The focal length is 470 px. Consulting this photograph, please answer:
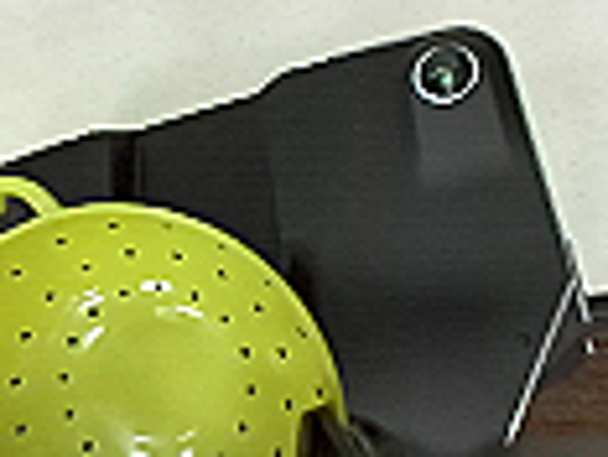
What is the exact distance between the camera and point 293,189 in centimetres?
44.9

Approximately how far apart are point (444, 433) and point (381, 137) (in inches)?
9.98

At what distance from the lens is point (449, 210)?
1.356ft

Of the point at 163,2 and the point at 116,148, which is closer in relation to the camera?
the point at 116,148

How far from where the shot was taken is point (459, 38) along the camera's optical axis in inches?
17.12

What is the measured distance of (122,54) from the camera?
83.9 cm

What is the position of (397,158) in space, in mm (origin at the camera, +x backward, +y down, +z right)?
(-433, -64, 84)

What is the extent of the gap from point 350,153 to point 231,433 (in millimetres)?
330

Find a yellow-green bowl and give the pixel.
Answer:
(116, 350)

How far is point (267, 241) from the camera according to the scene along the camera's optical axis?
0.477 m

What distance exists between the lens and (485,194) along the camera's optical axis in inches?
16.12

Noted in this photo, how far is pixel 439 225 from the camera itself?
412 mm

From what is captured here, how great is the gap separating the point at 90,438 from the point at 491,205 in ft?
1.159

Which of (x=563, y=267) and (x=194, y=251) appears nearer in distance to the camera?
(x=194, y=251)

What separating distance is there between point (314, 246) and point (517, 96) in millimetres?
218

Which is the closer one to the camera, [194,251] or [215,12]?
[194,251]

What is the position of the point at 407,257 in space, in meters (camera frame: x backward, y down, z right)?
(-0.413, 0.024, 0.088)

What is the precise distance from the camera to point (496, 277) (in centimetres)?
39.0
